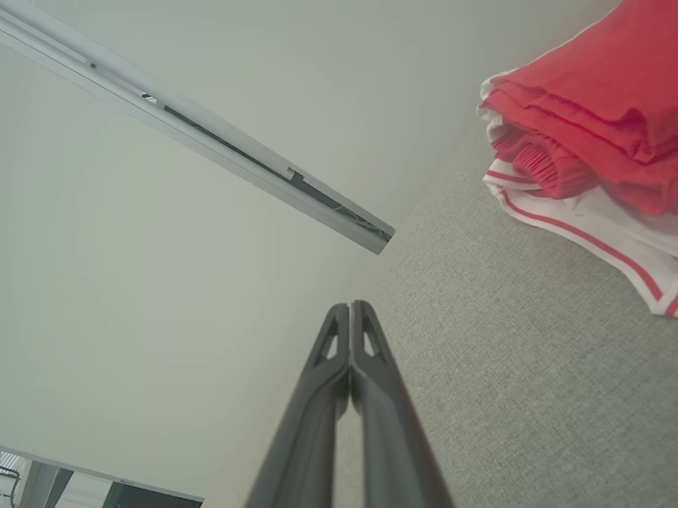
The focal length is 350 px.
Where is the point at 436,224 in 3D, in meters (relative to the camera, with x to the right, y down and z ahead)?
(0.102, -0.031, 0.360)

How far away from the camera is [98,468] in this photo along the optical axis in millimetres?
928

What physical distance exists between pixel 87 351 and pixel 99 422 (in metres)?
0.220

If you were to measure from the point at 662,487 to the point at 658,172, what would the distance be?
118mm

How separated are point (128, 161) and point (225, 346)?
1.460 ft

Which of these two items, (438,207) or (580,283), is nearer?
(580,283)

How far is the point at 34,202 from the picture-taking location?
669 millimetres

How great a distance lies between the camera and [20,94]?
599 millimetres

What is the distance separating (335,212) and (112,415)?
75.9 centimetres

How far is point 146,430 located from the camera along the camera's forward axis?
2.950ft

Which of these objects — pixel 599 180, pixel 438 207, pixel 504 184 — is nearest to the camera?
pixel 599 180

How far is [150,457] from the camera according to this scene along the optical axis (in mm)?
936

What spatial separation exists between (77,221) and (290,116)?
1.544ft

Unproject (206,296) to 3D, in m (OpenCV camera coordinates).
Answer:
(-0.292, 0.094, 0.775)

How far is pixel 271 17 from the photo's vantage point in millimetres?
578

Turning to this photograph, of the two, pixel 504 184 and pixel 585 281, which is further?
pixel 504 184

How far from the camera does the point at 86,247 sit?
0.709m

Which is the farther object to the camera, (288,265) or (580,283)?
(288,265)

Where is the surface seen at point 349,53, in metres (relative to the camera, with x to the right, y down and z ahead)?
(0.018, -0.352, 0.605)

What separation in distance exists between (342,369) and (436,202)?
1.118 feet

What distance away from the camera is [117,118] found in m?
0.630

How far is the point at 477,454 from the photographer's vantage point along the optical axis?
189 millimetres

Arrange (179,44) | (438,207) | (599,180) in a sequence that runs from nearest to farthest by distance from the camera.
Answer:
(599,180), (438,207), (179,44)
